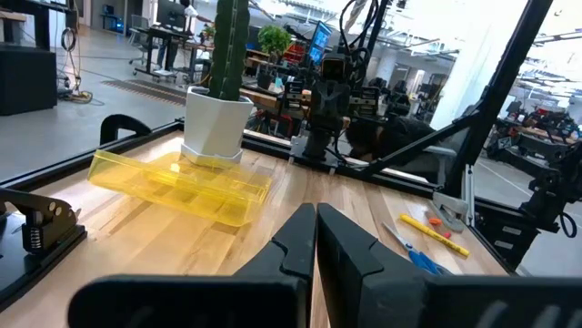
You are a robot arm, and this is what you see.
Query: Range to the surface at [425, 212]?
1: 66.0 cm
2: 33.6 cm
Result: 1
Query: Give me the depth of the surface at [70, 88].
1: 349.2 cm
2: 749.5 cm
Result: 1
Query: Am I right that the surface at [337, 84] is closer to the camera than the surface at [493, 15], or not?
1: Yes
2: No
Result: 1
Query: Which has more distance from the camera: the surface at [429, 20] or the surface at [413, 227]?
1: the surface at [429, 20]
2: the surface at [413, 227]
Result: 1
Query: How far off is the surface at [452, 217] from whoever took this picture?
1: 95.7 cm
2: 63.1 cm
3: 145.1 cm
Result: 2
